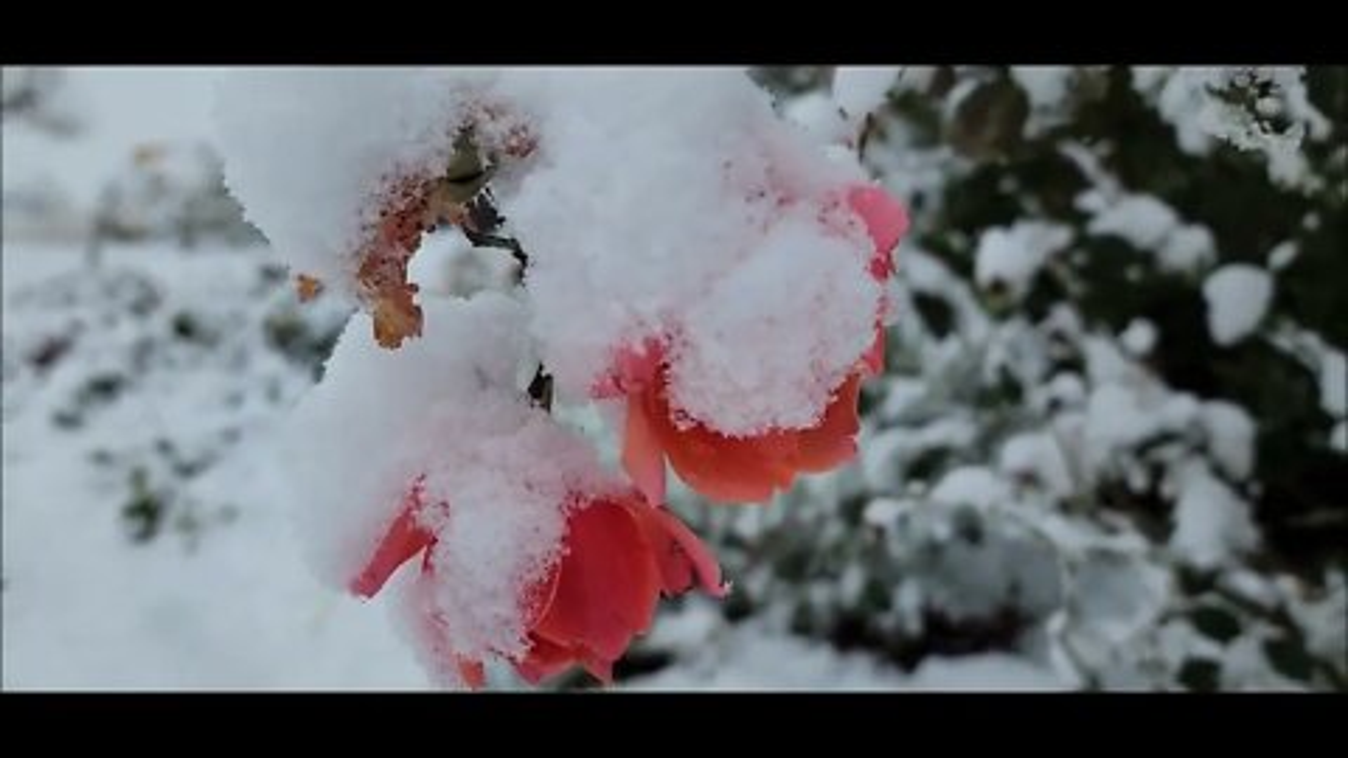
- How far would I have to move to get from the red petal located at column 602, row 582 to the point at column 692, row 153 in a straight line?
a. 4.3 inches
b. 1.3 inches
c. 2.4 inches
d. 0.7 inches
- a.
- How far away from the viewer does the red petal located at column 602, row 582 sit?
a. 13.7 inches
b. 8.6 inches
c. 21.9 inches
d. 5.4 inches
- c.
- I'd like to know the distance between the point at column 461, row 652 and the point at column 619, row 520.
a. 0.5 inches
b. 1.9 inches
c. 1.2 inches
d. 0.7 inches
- b.
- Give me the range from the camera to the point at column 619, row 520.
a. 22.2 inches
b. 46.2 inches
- a.
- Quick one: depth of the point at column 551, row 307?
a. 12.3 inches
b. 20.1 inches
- b.
